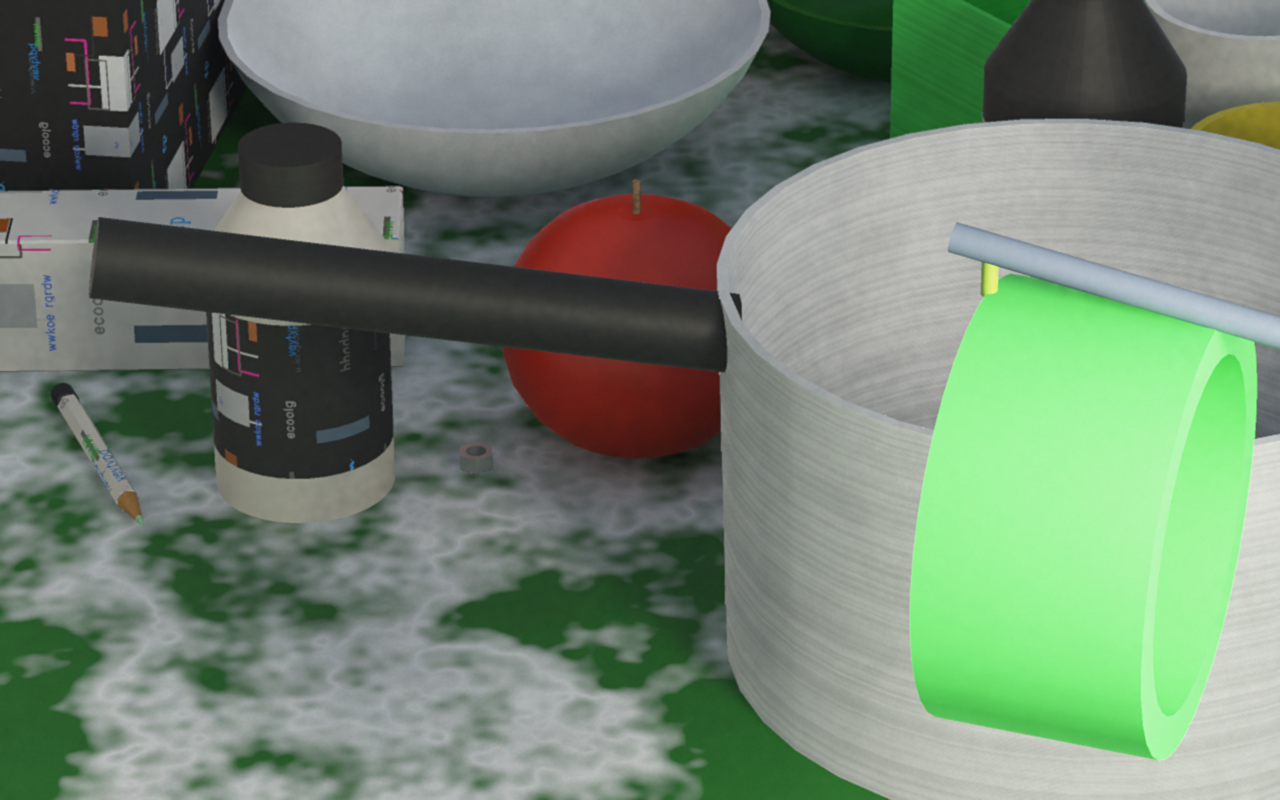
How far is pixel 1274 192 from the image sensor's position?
1.262m

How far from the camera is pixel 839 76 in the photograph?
1.582 meters

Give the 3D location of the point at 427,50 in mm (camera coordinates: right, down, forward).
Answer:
(-76, -125, 1578)

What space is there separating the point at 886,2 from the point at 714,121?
0.113m

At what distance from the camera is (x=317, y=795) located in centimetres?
117.9

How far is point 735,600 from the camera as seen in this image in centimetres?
121.4

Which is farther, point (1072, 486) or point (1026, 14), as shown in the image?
point (1026, 14)

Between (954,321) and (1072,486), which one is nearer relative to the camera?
(1072,486)

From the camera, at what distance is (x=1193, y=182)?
1276 mm

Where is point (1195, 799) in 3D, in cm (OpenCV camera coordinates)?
(14.6, 10.5, 116.0)

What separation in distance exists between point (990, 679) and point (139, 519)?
46.2cm

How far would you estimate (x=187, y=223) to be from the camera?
1377mm

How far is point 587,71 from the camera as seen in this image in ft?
5.153

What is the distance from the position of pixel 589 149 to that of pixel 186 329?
0.502 feet

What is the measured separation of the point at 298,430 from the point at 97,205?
0.140 m

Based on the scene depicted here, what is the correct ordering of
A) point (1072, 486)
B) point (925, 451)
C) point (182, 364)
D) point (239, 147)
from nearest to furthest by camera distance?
point (1072, 486) → point (925, 451) → point (239, 147) → point (182, 364)

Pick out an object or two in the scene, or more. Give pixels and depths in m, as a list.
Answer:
- bottle (292, 377): 1.282 m
- bowl (494, 82): 1.569 m

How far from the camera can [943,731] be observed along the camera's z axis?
1.156 meters
